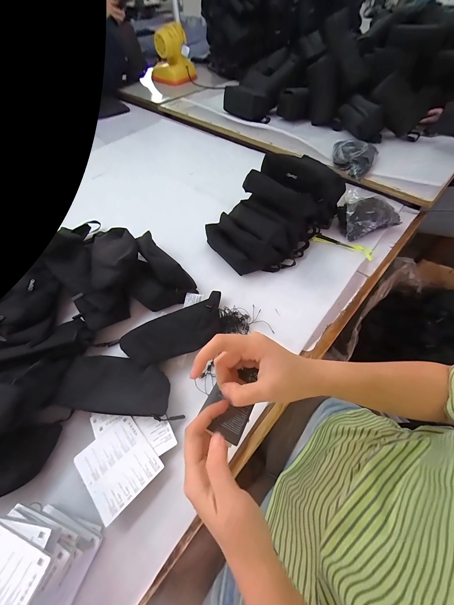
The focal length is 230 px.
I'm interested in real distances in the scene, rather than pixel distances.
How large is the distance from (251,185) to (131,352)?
1.499ft

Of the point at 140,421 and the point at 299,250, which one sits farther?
the point at 299,250

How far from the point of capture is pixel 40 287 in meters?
0.488

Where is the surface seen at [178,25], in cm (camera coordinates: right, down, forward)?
(-23.4, -133.6, 114.2)

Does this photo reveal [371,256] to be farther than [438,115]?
No

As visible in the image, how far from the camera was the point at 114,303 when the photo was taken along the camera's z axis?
1.512 ft

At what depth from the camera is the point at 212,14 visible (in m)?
1.208

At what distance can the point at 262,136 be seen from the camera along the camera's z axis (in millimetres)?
872

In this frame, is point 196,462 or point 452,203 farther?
point 452,203

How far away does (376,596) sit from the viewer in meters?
0.186

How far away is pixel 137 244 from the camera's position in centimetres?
52.4

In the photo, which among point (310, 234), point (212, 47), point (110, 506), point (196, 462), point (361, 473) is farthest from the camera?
point (212, 47)

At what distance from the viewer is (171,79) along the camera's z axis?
1.234 metres

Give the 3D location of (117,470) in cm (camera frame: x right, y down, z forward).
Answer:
(-15.5, 23.7, 33.0)

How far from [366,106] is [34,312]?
3.888 ft

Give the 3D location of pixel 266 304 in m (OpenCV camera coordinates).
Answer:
(0.085, 0.005, 0.499)

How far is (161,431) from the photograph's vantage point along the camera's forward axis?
35.9 cm

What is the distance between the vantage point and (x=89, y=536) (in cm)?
29.9

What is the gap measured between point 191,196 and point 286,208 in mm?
381

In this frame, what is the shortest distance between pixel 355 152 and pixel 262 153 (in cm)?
32.3

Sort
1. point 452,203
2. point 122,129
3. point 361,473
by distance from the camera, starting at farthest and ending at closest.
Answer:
point 122,129
point 452,203
point 361,473

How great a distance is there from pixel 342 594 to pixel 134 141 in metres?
1.364

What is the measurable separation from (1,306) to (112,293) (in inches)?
8.46
